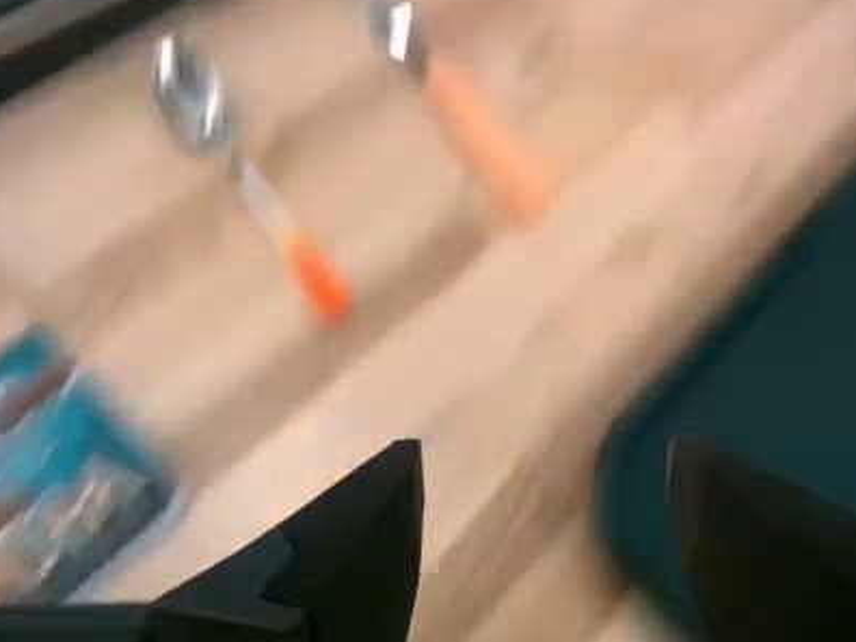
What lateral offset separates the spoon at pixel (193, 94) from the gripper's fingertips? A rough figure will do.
The left/right gap between the gripper fingers and the spoon at pixel (193, 94) measures 171 mm to the left.
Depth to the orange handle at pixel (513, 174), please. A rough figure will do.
The orange handle at pixel (513, 174) appears at a camera distance of 411 mm.
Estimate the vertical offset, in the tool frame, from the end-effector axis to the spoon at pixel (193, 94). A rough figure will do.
Aligning the fingers with the spoon at pixel (193, 94), as seen in the wrist camera, takes a vertical move of 55 mm up.
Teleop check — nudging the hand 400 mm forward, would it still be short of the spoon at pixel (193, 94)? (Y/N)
N
